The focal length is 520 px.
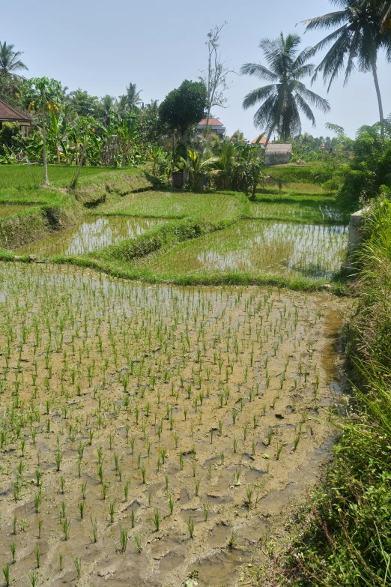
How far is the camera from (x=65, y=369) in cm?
453

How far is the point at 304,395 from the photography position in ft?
14.1

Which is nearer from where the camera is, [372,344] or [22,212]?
[372,344]

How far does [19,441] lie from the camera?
3.48m

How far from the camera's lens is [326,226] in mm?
13547

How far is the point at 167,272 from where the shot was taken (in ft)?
26.7

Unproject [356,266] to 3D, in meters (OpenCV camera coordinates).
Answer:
(2.36, -0.39, 7.61)

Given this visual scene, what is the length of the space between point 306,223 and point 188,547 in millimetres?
11929

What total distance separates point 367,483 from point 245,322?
3.50 metres

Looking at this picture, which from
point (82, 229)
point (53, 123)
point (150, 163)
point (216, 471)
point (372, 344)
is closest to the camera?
point (216, 471)

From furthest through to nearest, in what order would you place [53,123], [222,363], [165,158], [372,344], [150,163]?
[150,163] → [165,158] → [53,123] → [222,363] → [372,344]

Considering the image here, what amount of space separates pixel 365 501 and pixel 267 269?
20.9 feet

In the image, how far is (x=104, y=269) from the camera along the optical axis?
788 centimetres

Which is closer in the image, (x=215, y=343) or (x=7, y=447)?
(x=7, y=447)

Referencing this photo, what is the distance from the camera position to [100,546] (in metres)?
2.61

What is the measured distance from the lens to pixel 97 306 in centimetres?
628

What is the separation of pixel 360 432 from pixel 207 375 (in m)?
2.04

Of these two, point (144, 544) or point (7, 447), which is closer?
point (144, 544)

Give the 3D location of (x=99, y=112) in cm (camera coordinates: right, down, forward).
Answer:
(-541, -1015, 2931)

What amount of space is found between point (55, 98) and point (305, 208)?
26.5 feet

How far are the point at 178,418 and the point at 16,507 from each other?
1.34 metres

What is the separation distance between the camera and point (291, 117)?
24.0m

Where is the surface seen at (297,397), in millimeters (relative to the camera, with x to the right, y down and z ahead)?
(834, 849, 4254)
